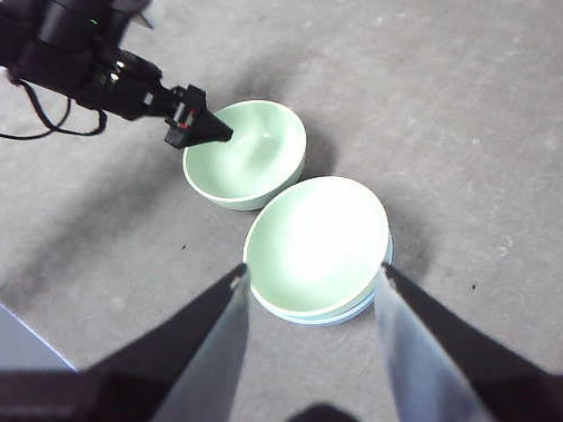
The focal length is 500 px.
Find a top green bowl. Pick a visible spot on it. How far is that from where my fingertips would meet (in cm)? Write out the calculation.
Where the fingertips would meet: at (314, 275), depth ≈ 13.4 cm
Top green bowl: at (240, 174), depth ≈ 57.4 cm
Forward = object depth − fingertip depth = 57.4 − 13.4 = 44.0 cm
Right of the fingertips ≈ -8.5 cm
Down from the fingertips ≈ -3.1 cm
Distance = √(forward² + right² + down²) = √(44.0² + (-8.5)² + (-3.1)²) = 44.9 cm
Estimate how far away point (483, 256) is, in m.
0.467
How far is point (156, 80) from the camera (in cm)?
46.5
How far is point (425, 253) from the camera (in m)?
0.482
